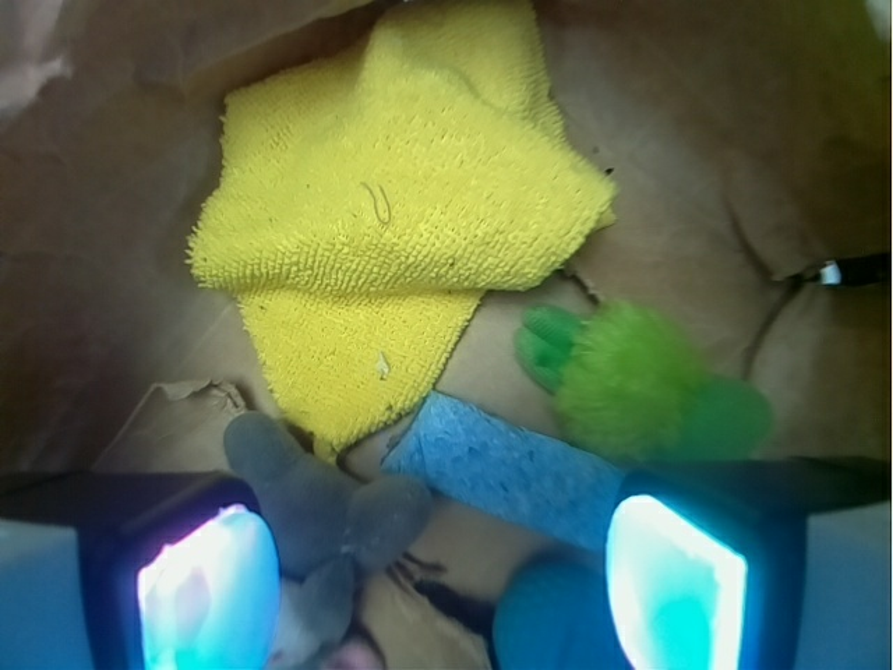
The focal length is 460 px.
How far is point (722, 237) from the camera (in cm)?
15.9
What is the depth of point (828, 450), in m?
0.12
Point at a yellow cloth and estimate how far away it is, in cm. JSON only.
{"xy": [405, 177], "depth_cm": 12.1}
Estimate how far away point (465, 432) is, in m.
0.13
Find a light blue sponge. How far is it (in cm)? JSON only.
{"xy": [500, 468], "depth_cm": 12.9}
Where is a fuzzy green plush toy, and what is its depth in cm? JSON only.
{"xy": [634, 387], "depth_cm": 12.0}
